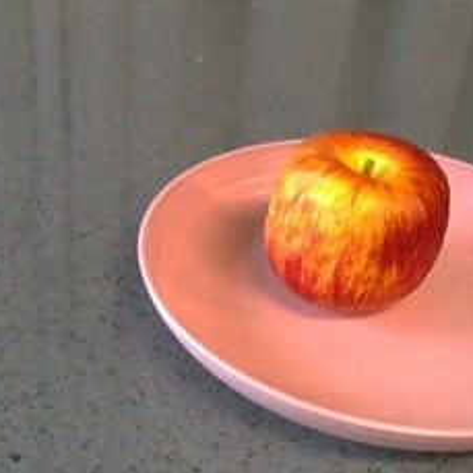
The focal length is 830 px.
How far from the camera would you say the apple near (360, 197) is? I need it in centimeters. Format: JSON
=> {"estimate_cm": 30.3}
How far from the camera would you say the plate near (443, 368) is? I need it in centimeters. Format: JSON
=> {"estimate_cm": 31.2}
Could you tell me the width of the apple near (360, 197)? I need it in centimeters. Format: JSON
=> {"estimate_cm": 6.6}
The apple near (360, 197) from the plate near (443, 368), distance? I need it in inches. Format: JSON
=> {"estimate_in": 2.9}
